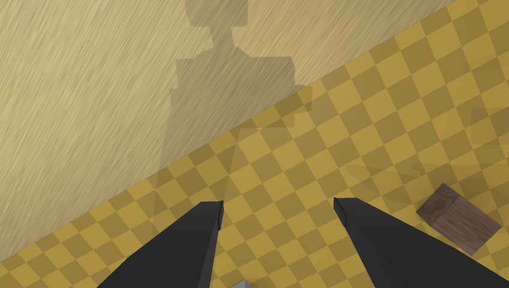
Range to the block seen at column 458, row 219? -> About 10.7 in.
How far forward until the jaws are level with the spot at pixel column 304, row 92? -> About 5.8 in.
distance left right from fingers to the spot at pixel column 304, row 92? -> Right by 1.3 in.
How far the fingers are from the spot at pixel column 463, row 106? -> About 8.8 in.
